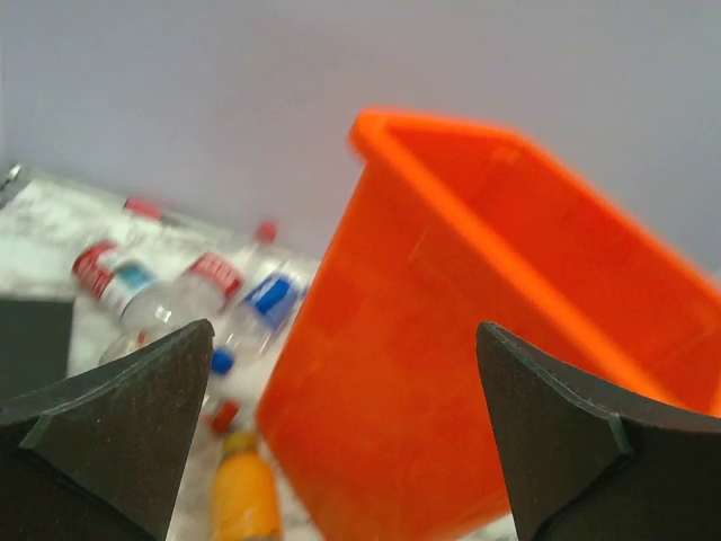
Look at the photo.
distance camera to the point at (515, 254) (cm) = 52.5
farthest of the point at (161, 287) and the point at (346, 184) = point at (346, 184)
the point at (624, 285) z distance from camera (cm) = 45.5
the point at (482, 152) camera range (cm) = 47.5
